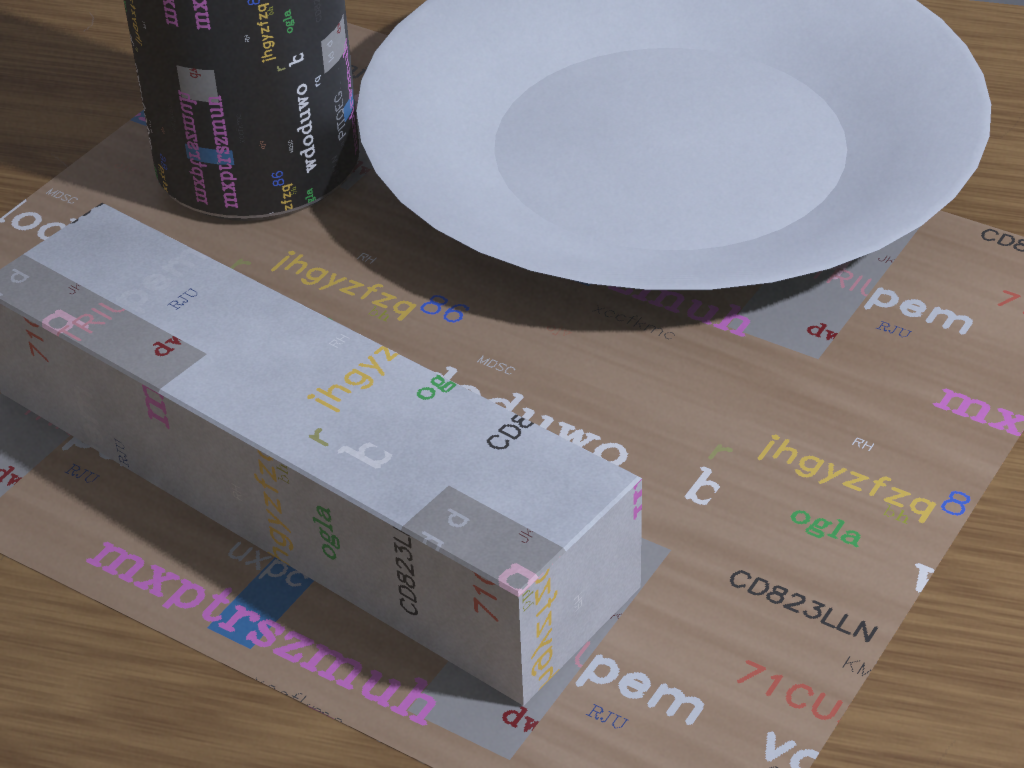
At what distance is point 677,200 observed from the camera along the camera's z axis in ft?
2.046

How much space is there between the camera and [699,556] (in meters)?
0.516

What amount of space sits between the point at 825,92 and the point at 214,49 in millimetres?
206

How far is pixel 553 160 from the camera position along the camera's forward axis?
2.106ft

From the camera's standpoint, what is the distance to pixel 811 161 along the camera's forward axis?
63.7 cm

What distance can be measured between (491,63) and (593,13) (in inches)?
1.78

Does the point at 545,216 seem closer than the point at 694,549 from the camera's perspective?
No

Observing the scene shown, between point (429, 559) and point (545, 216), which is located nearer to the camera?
point (429, 559)

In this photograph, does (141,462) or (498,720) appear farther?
(141,462)

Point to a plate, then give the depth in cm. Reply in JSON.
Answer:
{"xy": [674, 132], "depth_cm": 65.1}

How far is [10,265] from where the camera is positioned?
0.551 meters

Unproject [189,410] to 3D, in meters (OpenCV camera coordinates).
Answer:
(-0.081, 0.007, 0.505)

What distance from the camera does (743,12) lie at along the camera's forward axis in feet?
2.270

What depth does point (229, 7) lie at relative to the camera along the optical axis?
22.62 inches

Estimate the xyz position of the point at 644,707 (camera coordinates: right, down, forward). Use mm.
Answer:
(32, 77, 479)

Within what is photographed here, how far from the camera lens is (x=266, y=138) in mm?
606

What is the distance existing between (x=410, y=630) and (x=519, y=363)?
0.107 metres

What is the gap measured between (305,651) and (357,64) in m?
0.266
